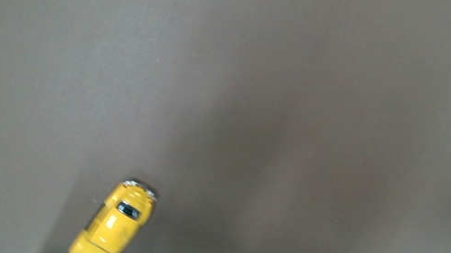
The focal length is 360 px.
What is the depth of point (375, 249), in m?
0.45
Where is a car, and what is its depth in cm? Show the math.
Pixel: (113, 226)
Edge pixels: (97, 214), (132, 239)
Size in pixels = √((132 - 97)² + (239 - 214)²) = 43 px
Real size ≈ 4.5 cm
Depth = focal length × real size / size in pixels = 360 × 4.5 / 43 = 37.7 cm
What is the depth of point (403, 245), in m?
0.46
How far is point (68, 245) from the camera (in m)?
0.39
